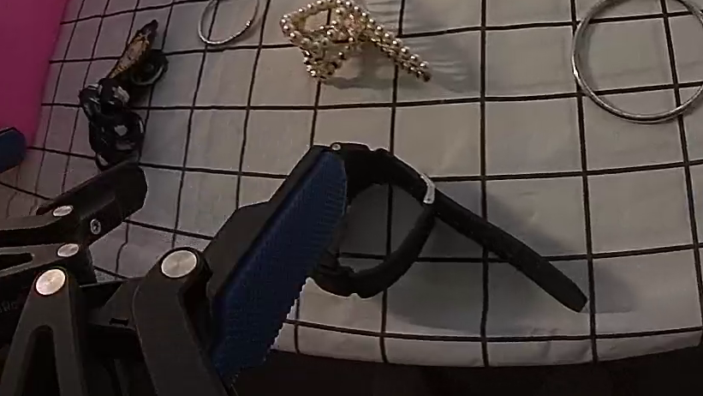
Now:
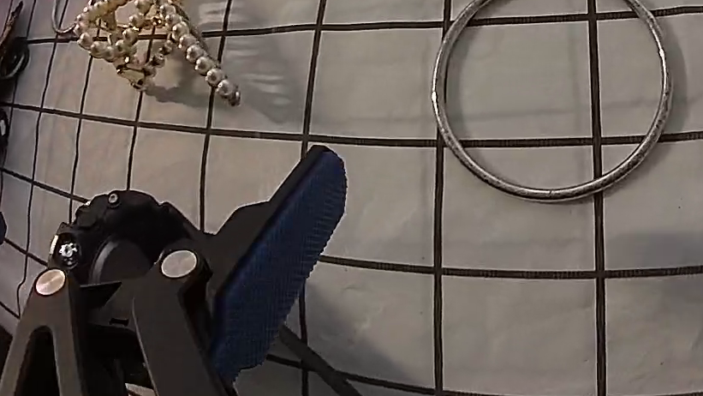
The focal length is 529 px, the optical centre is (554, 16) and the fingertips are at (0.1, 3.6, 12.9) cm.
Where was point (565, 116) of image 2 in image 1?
[655, 71]
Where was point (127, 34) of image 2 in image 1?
[326, 37]
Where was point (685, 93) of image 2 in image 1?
out of view
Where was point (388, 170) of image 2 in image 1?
[544, 114]
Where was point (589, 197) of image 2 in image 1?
[675, 118]
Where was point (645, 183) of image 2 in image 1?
out of view
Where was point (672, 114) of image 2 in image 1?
out of view
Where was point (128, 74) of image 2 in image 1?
[319, 67]
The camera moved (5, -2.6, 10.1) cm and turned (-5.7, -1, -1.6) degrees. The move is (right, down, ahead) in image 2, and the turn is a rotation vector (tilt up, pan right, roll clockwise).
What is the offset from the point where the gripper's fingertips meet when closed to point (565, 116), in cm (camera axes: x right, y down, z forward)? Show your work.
In image 1: (655, 71)
Lens distortion: small
Corrected for the turn = (655, 71) rotated by (5.7, 1, 1.6) degrees = (663, 21)
Disparity in x = 663 − 565 = 98 px
Pixels from centre = 663 − 554 = 109 px
Depth = (focal length × move right − pixels from centre × move ahead) ÷ disparity = (529 × 5 − 109 × 10.1) ÷ 98 = (2645 − 1100.9) ÷ 98 = 1544.1 ÷ 98 = 15.8 cm
Right of the camera = (x − centre x) × depth ÷ focal length = (565 − 554) × 15.8 ÷ 529 = 0.3 cm
Down from the camera = (y − centre y) × depth ÷ focal length = (116 − 16) × 15.8 ÷ 529 = 3.0 cm
From the fingertips = (right, down, depth) − fingertips = (0.3, 3.0, 15.8) − (0.1, 3.6, 12.9) = (0.2, -0.6, 2.9) cm
Between the fingers? no
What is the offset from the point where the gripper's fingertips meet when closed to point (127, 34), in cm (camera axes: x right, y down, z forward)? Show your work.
In image 1: (326, 37)
Lens distortion: too large to triangulate
Depth by eye ≈ 14.5 cm
Right of the camera ≈ -15.5 cm
Down from the camera ≈ 0.7 cm
From the fingertips = (right, down, depth) − fingertips = (-15.5, 0.7, 14.5) − (0.1, 3.6, 12.9) = (-15.6, -2.9, 1.6) cm
Between the fingers? no
